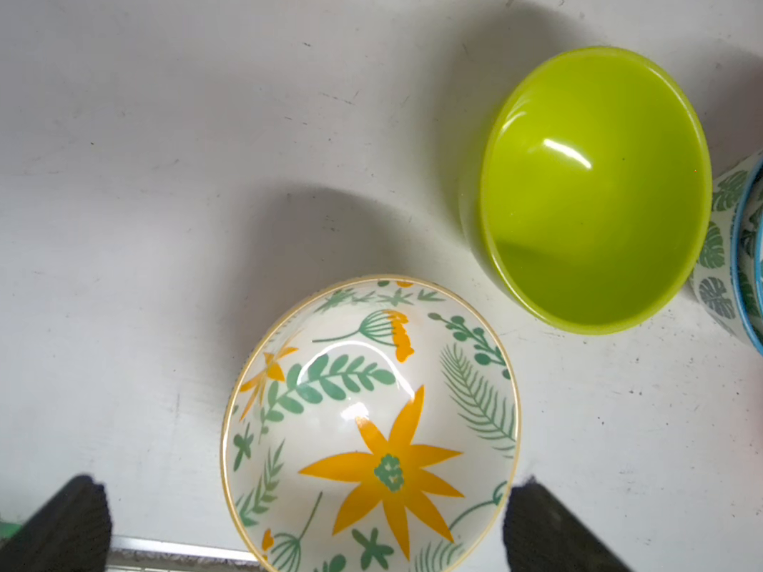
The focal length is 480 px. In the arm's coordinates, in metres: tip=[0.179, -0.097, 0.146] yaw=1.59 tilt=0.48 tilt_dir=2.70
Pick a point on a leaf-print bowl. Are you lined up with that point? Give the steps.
Leaf-print bowl: pixel (370, 445)
Going straight down, the gripper lands at: (261, 366)
Gap right in the image ≈ 0.056 m
Gap up in the image ≈ -0.051 m
Image right, in the arm's axes = (cos(yaw), sin(yaw)) = (cos(1.59), sin(1.59)) = (-0.019, 1.000)
Image up, in the arm's axes = (-sin(yaw), cos(yaw)) = (-1.000, -0.019)
Move = gap right × image right + gap up × image up = 0.056 × (-0.019, 1.000) + (-0.051) × (-1.000, -0.019) = (0.050, 0.057) m
Target = tip + move = (0.179, -0.097) + (0.050, 0.057) = (0.229, -0.040) m
Distance to move = √(0.050² + 0.057²) = 0.076 m
Lined up (within 0.02 m)? 0.076 ≥ 0.02, so no
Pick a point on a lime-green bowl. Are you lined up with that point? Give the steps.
Lime-green bowl: pixel (593, 189)
Going straight down, the gripper lands at: (261, 366)
Gap right in the image ≈ 0.168 m
Gap up in the image ≈ 0.063 m
Image right, in the arm's axes = (cos(yaw), sin(yaw)) = (cos(1.59), sin(1.59)) = (-0.019, 1.000)
Image up, in the arm's axes = (-sin(yaw), cos(yaw)) = (-1.000, -0.019)
Move = gap right × image right + gap up × image up = 0.168 × (-0.019, 1.000) + 0.063 × (-1.000, -0.019) = (-0.066, 0.167) m
Target = tip + move = (0.179, -0.097) + (-0.066, 0.167) = (0.113, 0.070) m
Distance to move = √((-0.066)² + 0.167²) = 0.180 m
Lined up (within 0.02 m)? 0.180 ≥ 0.02, so no
